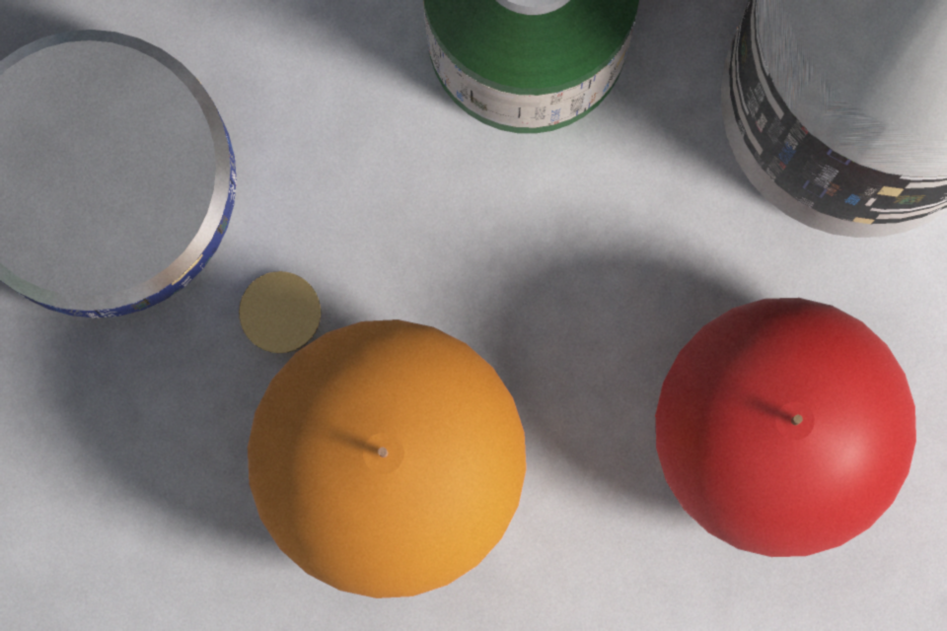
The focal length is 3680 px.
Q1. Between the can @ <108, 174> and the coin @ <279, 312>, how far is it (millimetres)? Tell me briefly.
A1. The vector from the coin @ <279, 312> to the can @ <108, 174> has a length of 71 millimeters.

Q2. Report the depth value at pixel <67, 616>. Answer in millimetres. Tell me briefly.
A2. From where the picture was taken, pixel <67, 616> is about 1124 millimeters away.

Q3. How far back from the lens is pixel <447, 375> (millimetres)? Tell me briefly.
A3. The depth of pixel <447, 375> is 1063 millimeters.

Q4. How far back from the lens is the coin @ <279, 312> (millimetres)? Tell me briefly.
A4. The estimated depth of the coin @ <279, 312> from the camera is 1129 millimeters.

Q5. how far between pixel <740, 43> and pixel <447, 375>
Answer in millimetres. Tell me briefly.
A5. Pixel <740, 43> and pixel <447, 375> are 127 millimeters apart.

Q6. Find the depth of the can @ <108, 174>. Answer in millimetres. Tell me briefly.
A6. The estimated depth of the can @ <108, 174> from the camera is 1100 millimeters.

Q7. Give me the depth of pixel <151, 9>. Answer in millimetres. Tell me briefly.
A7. Pixel <151, 9> sits 1139 millimeters from the camera.

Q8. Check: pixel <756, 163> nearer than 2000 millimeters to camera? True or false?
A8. True

